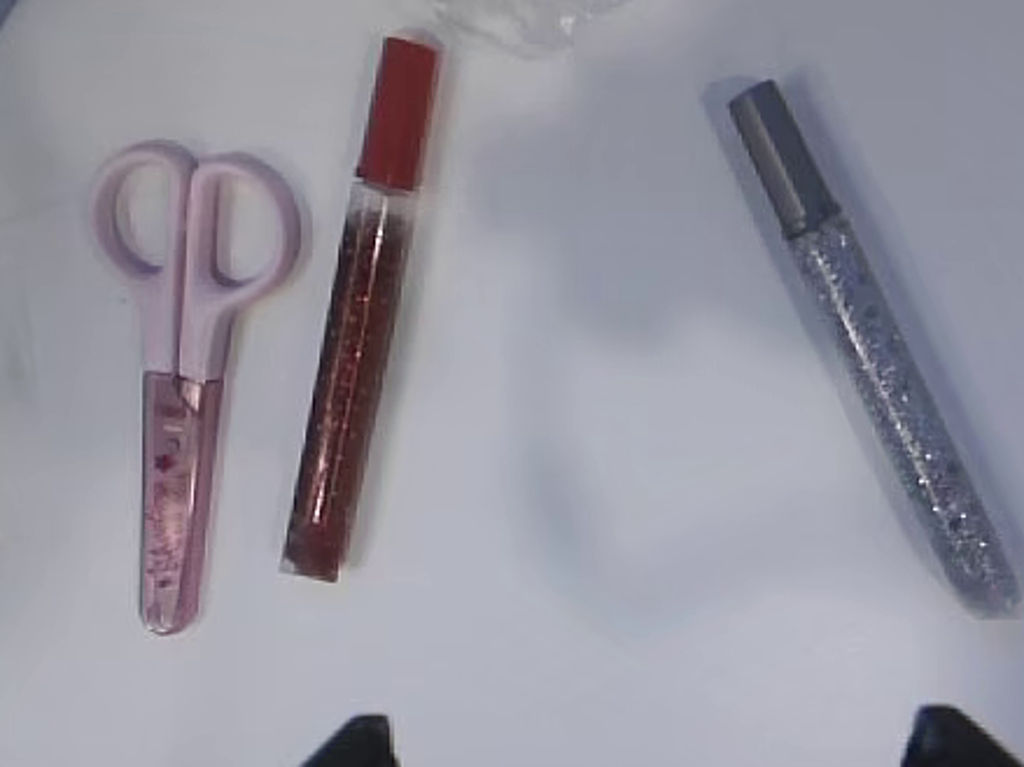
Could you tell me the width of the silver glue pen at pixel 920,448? 13 mm
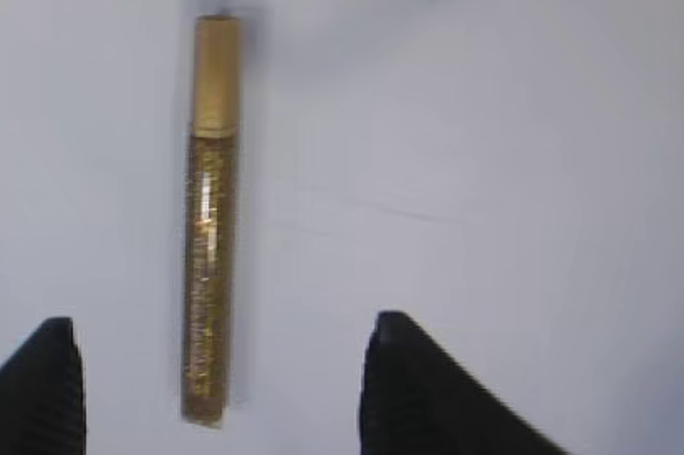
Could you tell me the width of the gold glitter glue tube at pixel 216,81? 14 mm
